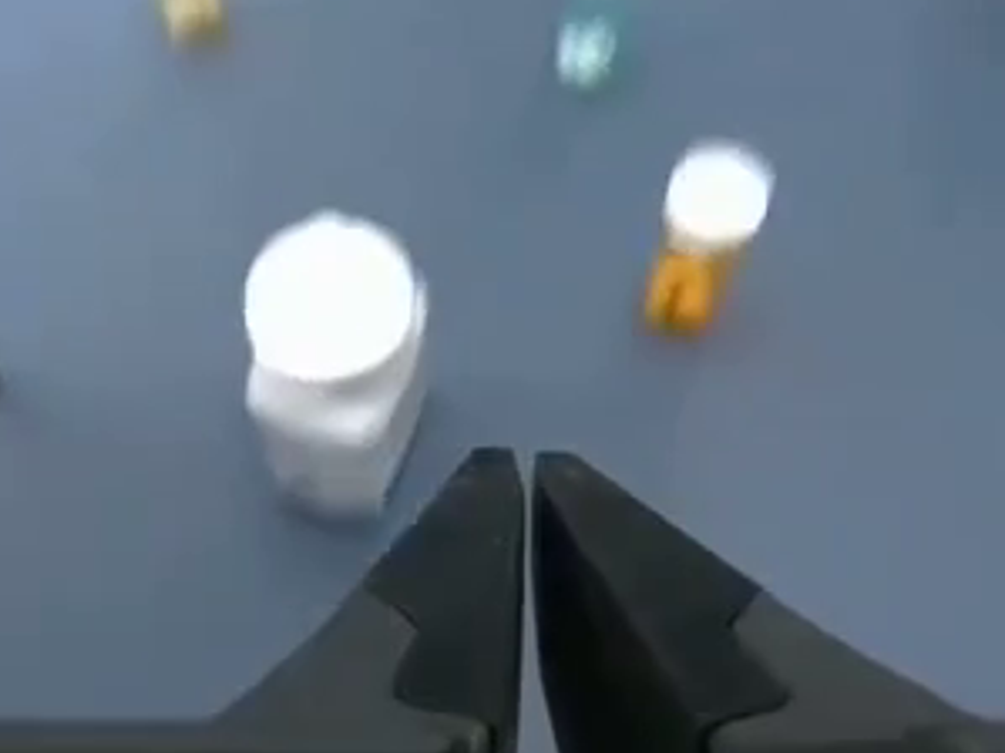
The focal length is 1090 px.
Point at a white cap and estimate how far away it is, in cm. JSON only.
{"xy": [331, 280], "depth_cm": 25.2}
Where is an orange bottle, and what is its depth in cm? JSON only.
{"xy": [720, 193], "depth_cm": 29.1}
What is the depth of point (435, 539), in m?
0.083
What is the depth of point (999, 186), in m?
0.363
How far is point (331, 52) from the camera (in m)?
0.396
